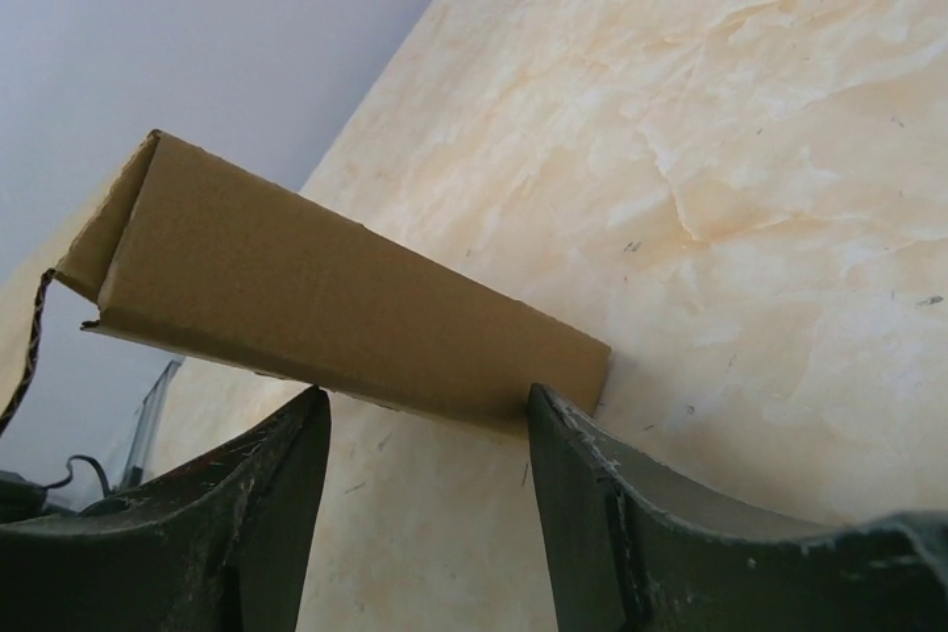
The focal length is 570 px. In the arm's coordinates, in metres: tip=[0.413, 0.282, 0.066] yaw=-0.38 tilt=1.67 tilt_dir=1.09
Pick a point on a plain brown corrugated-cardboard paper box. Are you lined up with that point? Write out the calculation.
Plain brown corrugated-cardboard paper box: at (232, 275)
Going straight down, the gripper lands at: (547, 472)
Offset right in the picture ≈ 0.012 m (measured in the arm's xy plane; from this camera angle, the point appears left of the landing spot)
Offset up in the picture ≈ -0.014 m (measured in the arm's xy plane; from this camera angle, the point appears above the landing spot)
Picture right, in the arm's axes = (cos(yaw), sin(yaw)) = (cos(-0.38), sin(-0.38)) = (0.929, -0.371)
Picture up, in the arm's axes = (-sin(yaw), cos(yaw)) = (0.371, 0.929)
Move = offset right × picture right + offset up × picture up = 0.012 × (0.929, -0.371) + (-0.014) × (0.371, 0.929) = (0.006, -0.017) m
Target = tip + move = (0.413, 0.282) + (0.006, -0.017) = (0.419, 0.265) m
Distance to move = √(0.006² + (-0.017)²) = 0.018 m
Lined up (within 0.02 m)? 0.018 < 0.02, so yes
